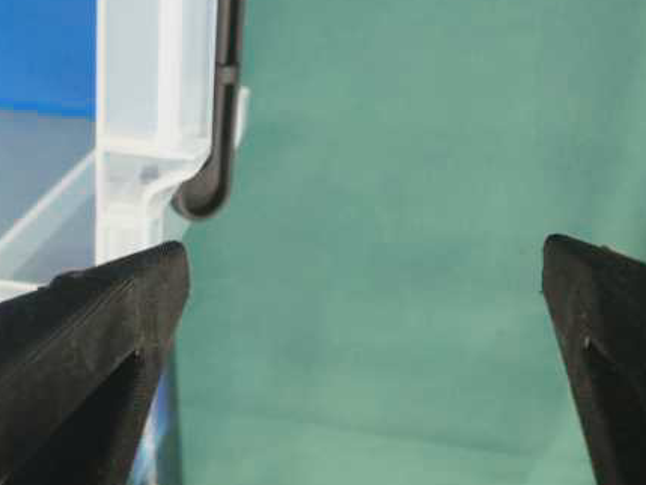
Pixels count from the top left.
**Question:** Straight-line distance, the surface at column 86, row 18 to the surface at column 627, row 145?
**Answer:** 8.6 inches.

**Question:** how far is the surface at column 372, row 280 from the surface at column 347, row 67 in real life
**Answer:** 3.7 inches.

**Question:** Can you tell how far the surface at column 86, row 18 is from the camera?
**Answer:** 14.8 inches.

